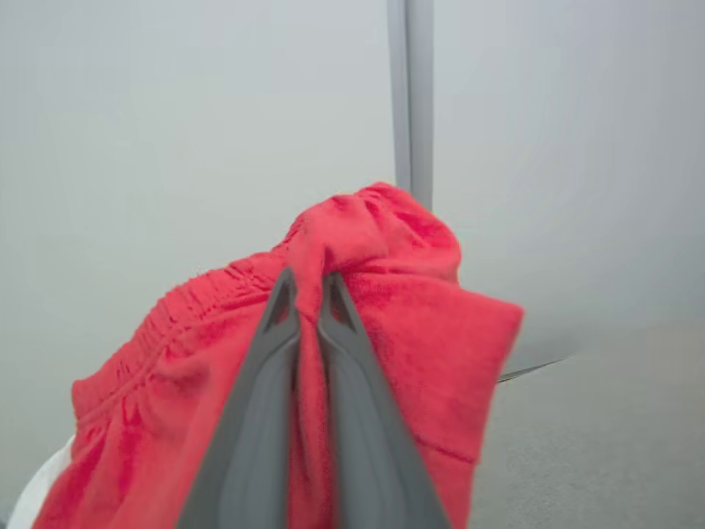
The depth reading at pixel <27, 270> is fifty centimetres.
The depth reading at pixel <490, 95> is fifty-nine centimetres.
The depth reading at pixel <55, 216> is forty-eight centimetres.
